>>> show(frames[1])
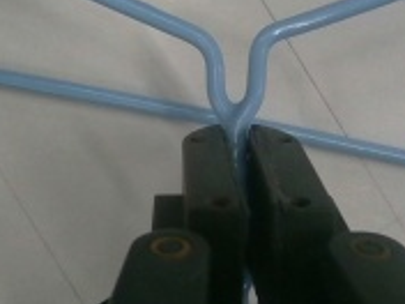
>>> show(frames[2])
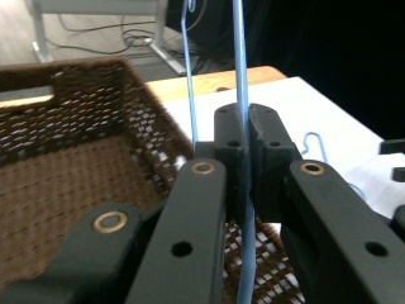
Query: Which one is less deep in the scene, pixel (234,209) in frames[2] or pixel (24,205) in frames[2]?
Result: pixel (234,209) in frames[2]
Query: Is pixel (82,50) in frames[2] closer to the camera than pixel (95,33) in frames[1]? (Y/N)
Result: N
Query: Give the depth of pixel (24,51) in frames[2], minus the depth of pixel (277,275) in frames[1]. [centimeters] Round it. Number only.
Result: 159
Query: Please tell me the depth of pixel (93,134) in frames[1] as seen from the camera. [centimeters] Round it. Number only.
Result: 15
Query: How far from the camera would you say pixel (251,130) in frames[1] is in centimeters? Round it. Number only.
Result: 10
